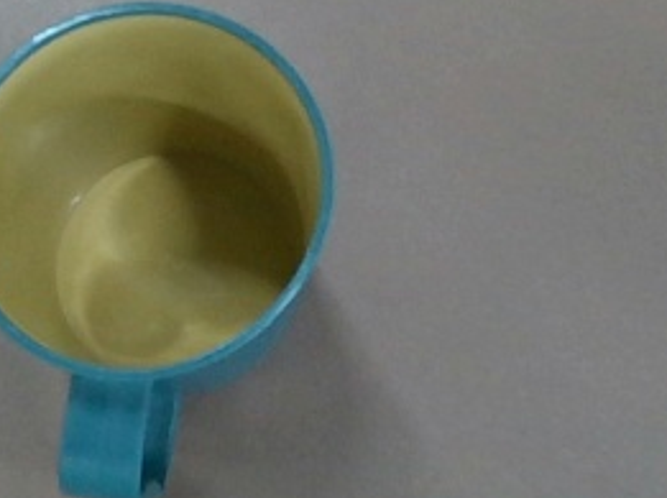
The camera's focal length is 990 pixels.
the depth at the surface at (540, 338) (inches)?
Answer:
12.0 inches
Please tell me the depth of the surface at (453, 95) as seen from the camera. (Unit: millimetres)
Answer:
321 millimetres
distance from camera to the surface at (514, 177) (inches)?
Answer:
12.5 inches
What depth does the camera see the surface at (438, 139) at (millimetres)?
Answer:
317 millimetres
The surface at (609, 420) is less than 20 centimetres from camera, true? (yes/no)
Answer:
no
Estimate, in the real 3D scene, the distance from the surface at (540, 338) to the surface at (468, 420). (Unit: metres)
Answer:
0.033 metres
